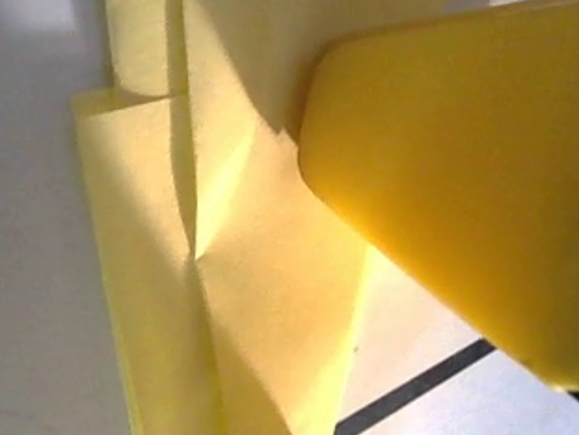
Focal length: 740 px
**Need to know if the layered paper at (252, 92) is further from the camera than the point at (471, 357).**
no

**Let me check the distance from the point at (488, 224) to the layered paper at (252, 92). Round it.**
0.03 m

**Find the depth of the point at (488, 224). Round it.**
0.06 m

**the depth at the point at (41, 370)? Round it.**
0.07 m

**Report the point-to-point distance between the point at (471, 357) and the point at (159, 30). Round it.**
0.08 m

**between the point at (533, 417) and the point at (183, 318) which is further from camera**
the point at (533, 417)

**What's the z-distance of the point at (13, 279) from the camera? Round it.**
0.06 m

